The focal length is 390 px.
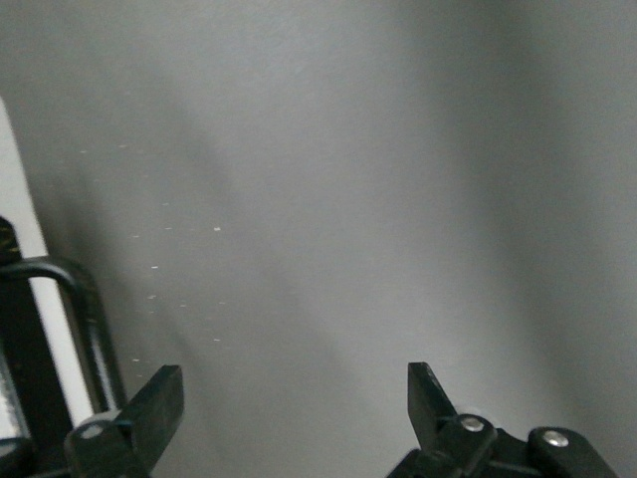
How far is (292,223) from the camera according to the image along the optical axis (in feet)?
1.066

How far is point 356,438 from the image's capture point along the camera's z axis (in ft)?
1.208

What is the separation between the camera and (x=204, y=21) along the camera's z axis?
29.0 cm

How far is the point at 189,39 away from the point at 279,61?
0.226 feet

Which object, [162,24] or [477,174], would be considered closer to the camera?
[162,24]

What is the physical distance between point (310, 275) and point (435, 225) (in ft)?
0.392

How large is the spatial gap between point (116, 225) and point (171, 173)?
6.0cm

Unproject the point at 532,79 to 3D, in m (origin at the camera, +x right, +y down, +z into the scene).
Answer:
(0.184, -0.143, 0.332)

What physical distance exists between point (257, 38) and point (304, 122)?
73 millimetres

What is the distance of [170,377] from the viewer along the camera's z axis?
0.456 ft

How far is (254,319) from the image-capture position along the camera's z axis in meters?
0.334

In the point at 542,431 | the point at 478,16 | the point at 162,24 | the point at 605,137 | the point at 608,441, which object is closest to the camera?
the point at 542,431

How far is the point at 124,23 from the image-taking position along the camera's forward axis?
0.930ft

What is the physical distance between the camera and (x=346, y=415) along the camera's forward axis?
14.26 inches

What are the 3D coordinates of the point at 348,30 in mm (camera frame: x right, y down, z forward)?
(22, -169, 305)

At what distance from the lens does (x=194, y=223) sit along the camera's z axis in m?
0.314

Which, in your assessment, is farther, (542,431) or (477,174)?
(477,174)

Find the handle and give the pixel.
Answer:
(89, 317)
